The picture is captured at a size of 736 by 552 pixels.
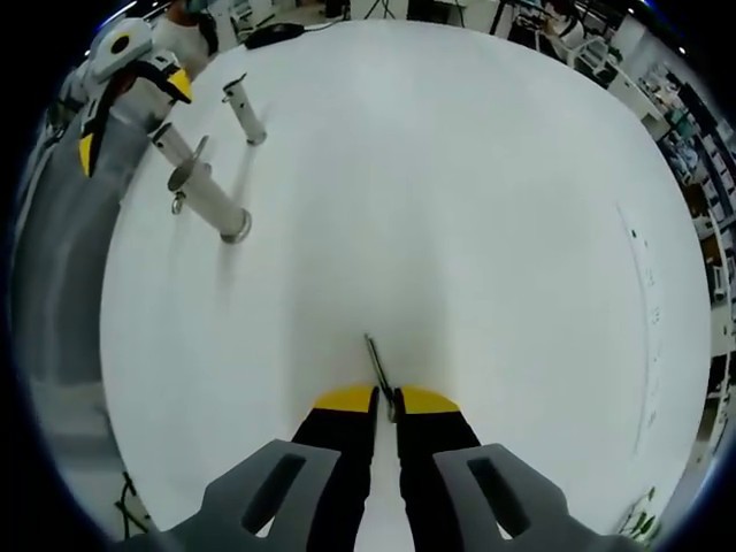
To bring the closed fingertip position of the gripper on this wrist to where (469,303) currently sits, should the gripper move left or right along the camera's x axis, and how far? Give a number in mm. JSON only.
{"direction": "right", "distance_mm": 48}

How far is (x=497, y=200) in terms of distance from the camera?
0.150m

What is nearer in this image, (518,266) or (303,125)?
(518,266)

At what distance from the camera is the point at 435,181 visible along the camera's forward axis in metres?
0.152

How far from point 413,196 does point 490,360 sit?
0.111 meters

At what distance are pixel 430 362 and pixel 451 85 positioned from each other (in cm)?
26.1

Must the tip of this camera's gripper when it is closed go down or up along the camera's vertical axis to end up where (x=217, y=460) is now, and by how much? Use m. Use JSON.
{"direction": "down", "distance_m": 0.061}

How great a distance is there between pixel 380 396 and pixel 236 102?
0.213 metres

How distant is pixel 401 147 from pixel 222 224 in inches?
5.24

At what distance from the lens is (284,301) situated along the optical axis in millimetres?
131

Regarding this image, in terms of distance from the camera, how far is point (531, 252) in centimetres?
14.2

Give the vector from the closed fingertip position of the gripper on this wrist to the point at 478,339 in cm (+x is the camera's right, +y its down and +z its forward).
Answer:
(5.2, -2.8, 0.3)

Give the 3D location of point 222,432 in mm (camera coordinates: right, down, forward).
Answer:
(-101, 98, 110)

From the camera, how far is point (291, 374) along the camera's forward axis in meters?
0.122

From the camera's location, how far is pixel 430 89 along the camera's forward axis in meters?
0.183

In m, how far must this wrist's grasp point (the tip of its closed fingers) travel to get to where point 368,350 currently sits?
0.027

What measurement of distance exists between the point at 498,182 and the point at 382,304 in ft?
0.405

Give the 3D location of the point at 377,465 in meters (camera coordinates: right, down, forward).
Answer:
(-0.001, 0.105, 0.110)

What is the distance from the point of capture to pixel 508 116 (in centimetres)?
17.8

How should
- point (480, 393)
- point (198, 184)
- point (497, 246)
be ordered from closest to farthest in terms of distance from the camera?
1. point (198, 184)
2. point (480, 393)
3. point (497, 246)

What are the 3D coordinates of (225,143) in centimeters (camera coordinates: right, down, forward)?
(-14.0, -12.6, 16.3)

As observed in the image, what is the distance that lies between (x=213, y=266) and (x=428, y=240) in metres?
0.141

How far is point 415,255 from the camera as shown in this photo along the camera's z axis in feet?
0.456

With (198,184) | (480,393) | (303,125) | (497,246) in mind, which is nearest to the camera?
(198,184)

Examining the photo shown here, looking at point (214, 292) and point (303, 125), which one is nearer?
point (214, 292)

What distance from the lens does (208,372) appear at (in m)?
0.119
